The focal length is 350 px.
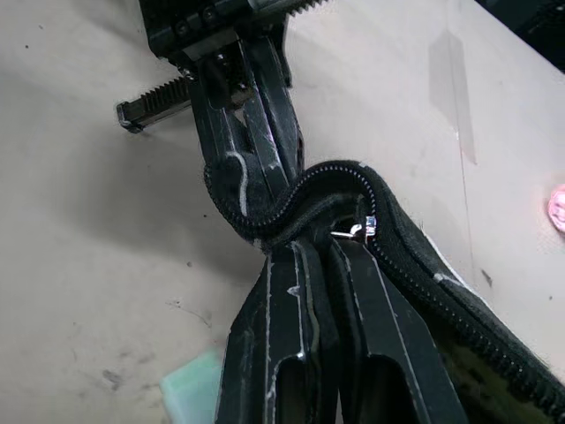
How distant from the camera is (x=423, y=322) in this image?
0.211 feet

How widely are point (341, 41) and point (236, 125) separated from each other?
209mm

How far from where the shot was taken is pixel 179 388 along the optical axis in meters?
0.131

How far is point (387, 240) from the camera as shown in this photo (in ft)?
0.277

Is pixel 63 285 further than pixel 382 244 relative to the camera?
Yes

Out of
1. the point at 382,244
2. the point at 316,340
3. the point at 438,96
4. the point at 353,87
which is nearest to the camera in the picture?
the point at 316,340

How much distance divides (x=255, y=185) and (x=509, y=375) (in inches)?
3.11

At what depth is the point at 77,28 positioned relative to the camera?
173 mm

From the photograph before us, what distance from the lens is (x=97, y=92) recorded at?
164 mm

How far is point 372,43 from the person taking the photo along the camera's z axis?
1.010ft

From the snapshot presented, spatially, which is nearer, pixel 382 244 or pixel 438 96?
pixel 382 244

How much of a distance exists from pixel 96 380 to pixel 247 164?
3.68 inches

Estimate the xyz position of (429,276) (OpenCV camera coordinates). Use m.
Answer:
(0.035, 0.015, 0.080)

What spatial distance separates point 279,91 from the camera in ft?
0.393

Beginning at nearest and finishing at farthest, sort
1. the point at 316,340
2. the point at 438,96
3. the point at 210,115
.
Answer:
1. the point at 316,340
2. the point at 210,115
3. the point at 438,96

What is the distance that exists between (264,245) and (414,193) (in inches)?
7.11

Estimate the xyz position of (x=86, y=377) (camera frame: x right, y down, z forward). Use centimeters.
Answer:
(-6.7, 5.8, 12.1)

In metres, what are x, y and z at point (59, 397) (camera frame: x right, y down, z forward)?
(-0.073, 0.063, 0.115)

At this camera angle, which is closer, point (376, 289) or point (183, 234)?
point (376, 289)

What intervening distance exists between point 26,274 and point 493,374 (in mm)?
146

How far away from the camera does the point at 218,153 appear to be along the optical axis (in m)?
0.113

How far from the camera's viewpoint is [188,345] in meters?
0.140

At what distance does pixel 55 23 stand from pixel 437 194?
0.859 ft
